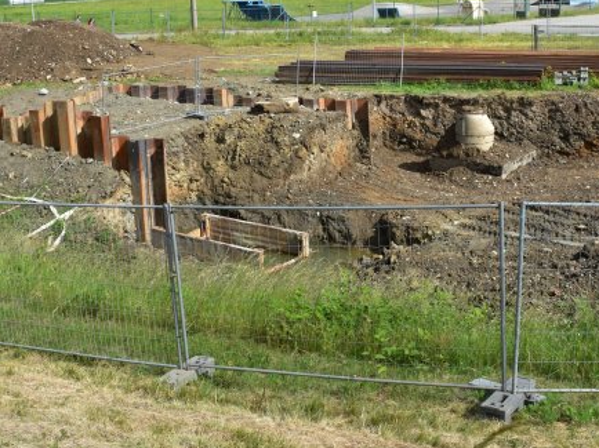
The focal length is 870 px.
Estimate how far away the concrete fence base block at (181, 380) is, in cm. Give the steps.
Opposite edges: (162, 384), (195, 371)
Actual size ≈ 28.0 cm
Size in pixels = sqrt((195 - 162)^2 + (384 - 371)^2) = 35 px
Distance = focal length * actual size / size in pixels = 870 * 28.0 / 35 = 696.0 cm
